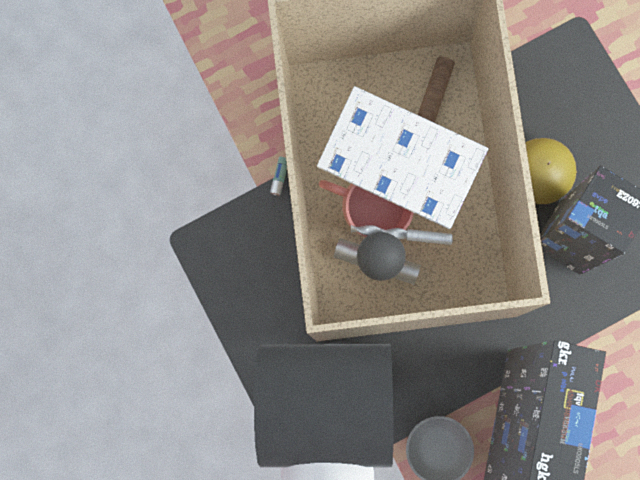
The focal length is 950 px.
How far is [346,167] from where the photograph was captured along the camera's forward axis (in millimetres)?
1069

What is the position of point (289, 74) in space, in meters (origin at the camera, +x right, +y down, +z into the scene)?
(-0.041, -0.220, 1.257)

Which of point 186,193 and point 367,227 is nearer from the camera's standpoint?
point 367,227

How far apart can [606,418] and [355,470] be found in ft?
2.121

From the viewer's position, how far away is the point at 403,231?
1.106 m

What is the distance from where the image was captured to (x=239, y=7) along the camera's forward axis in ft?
4.262

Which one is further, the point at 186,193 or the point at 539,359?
the point at 186,193

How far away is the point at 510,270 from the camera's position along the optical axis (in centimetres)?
118.1

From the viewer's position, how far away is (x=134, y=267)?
190.9 centimetres

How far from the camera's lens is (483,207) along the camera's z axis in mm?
1240

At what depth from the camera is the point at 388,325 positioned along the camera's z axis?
1055 mm

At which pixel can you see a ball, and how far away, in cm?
(381,256), 106.7 cm

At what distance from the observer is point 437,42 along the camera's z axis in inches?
49.60

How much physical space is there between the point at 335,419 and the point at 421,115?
0.685 meters

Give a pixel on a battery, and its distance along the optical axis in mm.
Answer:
(279, 176), 1246 mm

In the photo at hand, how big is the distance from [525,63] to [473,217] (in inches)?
8.76

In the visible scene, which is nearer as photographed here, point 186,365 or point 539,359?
point 539,359

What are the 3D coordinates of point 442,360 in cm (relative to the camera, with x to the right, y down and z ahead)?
(15.8, 15.5, 121.6)

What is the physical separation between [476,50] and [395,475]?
3.027 ft
